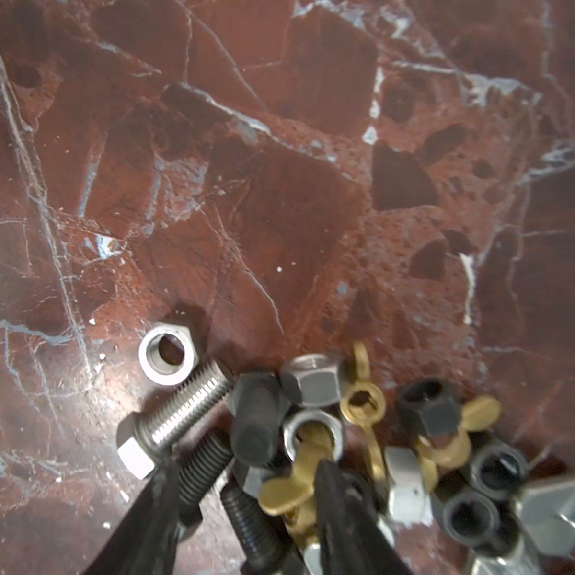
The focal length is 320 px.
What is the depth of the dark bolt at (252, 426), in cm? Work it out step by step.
True span ~ 3.5 cm
Opposite edges: (242, 461), (268, 372)
Span in the image = sqrt((268 - 242)**2 + (461 - 372)**2) = 93 px
Distance = focal length * true span / span in the image = 320 * 3.5 / 93 = 12.0 cm
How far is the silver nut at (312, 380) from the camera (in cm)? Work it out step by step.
True span ~ 2.6 cm
Opposite edges: (281, 384), (350, 377)
Span in the image = sqrt((350 - 281)**2 + (384 - 377)**2) = 69 px
Distance = focal length * true span / span in the image = 320 * 2.6 / 69 = 12.1 cm
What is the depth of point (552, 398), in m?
0.131
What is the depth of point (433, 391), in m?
0.126
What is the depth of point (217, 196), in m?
0.139
